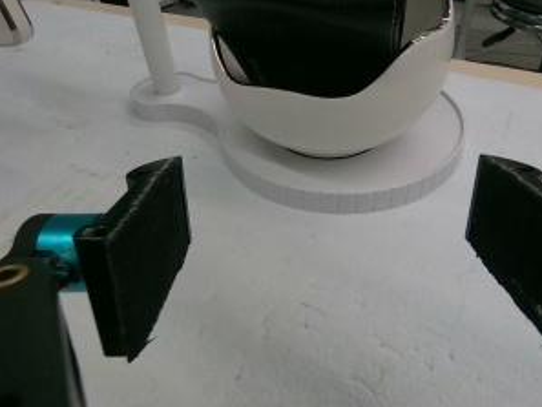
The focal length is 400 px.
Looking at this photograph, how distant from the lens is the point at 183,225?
0.370 ft

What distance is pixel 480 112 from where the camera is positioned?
0.286 m

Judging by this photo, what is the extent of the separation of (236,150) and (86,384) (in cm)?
14.8

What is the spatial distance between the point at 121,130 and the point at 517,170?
0.281 meters

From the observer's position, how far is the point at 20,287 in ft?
0.215

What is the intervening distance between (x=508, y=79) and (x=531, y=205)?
32.9 centimetres

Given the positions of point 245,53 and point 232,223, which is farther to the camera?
point 232,223

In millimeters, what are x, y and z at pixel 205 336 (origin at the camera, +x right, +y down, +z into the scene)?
(-28, 58, 174)

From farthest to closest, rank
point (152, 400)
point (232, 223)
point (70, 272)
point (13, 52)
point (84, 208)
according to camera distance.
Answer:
1. point (13, 52)
2. point (84, 208)
3. point (232, 223)
4. point (152, 400)
5. point (70, 272)

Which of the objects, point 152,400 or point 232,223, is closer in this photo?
point 152,400

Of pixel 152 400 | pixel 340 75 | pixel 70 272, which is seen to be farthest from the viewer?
pixel 340 75

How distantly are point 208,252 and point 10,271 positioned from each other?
0.142 metres

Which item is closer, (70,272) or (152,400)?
(70,272)

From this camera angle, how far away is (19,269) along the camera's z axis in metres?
0.070

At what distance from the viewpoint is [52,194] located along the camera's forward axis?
258 millimetres

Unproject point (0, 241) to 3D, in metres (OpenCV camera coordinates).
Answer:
(-0.151, 0.022, 0.231)

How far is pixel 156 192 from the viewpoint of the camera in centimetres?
9.4

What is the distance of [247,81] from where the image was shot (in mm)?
205

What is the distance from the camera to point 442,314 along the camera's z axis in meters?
0.170

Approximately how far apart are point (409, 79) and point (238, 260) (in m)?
0.121

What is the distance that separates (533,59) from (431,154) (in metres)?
1.897

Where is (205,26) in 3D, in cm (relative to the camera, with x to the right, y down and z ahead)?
(-7.8, -21.2, 47.8)

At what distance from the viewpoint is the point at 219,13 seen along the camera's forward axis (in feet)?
0.594
